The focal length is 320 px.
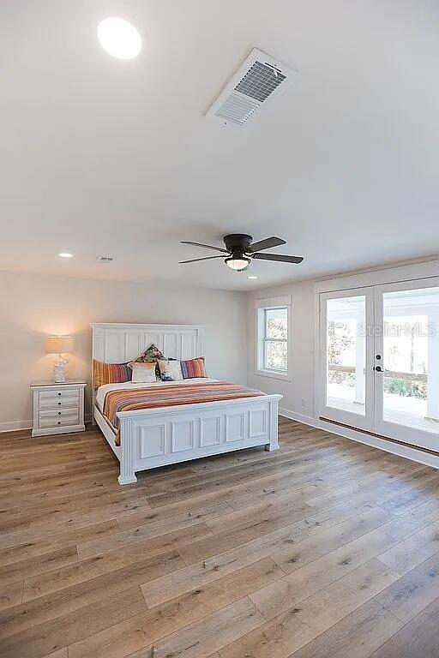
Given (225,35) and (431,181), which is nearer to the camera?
(225,35)

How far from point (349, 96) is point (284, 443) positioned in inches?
160

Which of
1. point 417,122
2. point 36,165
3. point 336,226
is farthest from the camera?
point 336,226

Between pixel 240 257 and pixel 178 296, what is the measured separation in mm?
3365

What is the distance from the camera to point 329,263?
4.29 meters

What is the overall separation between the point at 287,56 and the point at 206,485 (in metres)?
3.29

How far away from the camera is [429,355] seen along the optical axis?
12.7 ft

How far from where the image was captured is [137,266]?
4.48 m

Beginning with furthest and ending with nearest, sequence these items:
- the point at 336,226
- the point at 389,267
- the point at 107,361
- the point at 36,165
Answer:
the point at 107,361 > the point at 389,267 > the point at 336,226 > the point at 36,165

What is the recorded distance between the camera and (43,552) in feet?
7.29

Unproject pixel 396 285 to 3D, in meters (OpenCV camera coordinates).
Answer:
(2.27, -0.56, 4.14)

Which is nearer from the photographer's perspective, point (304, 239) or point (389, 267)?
point (304, 239)

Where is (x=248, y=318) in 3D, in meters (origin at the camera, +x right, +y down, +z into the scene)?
(0.63, -0.24, 7.09)

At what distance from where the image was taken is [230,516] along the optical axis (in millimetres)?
2674

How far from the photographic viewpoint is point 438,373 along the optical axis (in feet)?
12.5

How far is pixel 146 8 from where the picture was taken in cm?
97

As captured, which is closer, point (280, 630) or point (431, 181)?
point (280, 630)

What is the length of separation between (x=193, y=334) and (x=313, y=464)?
3.34 metres

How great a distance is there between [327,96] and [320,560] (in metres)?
2.66

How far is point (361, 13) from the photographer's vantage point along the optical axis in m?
0.99

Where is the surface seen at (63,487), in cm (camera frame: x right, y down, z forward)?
(-151, 154, 313)

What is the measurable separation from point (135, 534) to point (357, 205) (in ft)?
9.76

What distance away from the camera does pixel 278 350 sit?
6445 mm
